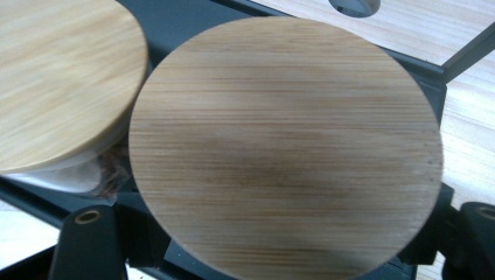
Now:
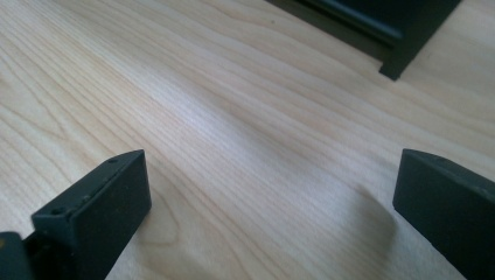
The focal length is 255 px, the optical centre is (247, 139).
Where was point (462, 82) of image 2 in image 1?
out of view
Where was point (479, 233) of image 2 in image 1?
on the gripper
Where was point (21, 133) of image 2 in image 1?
out of view
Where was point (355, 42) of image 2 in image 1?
out of view
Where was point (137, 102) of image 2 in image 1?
out of view
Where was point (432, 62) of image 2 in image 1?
out of view
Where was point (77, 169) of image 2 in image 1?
out of view
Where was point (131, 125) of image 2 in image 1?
out of view
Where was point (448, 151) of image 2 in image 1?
out of view
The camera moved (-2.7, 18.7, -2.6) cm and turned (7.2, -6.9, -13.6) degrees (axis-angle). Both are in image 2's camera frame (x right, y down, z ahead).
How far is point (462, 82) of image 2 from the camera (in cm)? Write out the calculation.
In image 1: out of view, so can't triangulate
Depth by eye ≈ 13.2 cm
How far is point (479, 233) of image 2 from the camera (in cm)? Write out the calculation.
In image 1: it moves with the camera, so can't triangulate
Depth by eye ≈ 5.9 cm
